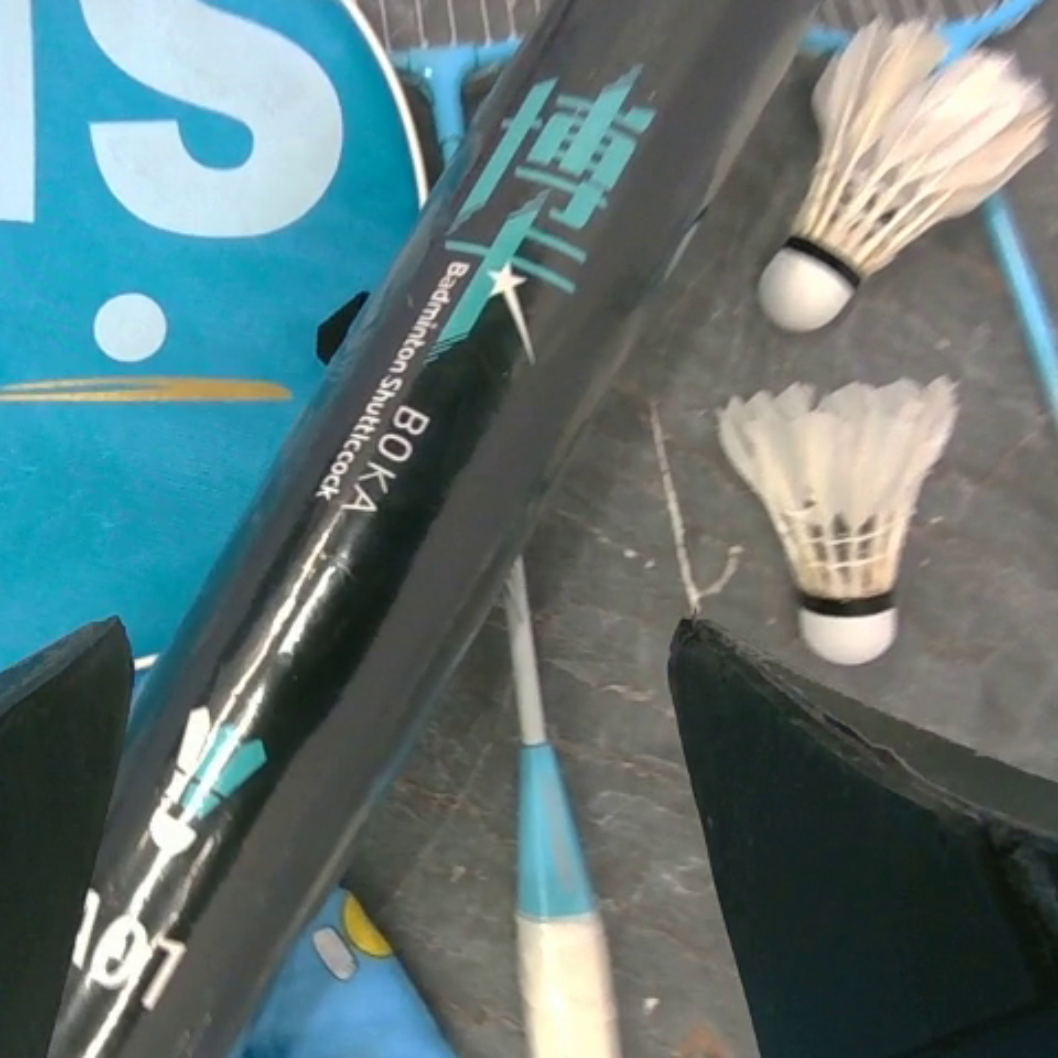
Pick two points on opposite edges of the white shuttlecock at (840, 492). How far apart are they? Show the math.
True size ≈ 8.4 cm
Endpoints: (836, 391), (848, 664)
Apparent size = √((848 − 836)² + (664 − 391)²) = 273 px
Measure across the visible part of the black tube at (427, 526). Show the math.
True size ≈ 6.0 cm
Endpoints: (286, 446), (505, 570)
Apparent size = √((505 − 286)² + (570 − 446)²) = 252 px
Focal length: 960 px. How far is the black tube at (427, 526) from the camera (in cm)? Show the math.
Distance from the camera = focal length × true size / apparent size = 960 × 6.0 / 252 = 22.9 cm
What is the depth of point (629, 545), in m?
0.301
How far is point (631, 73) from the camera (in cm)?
22.3
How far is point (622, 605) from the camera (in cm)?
29.9
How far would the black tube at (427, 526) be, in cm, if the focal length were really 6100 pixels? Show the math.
Distance from the camera = focal length × true size / apparent size = 6100 × 6.0 / 252 = 145.2 cm
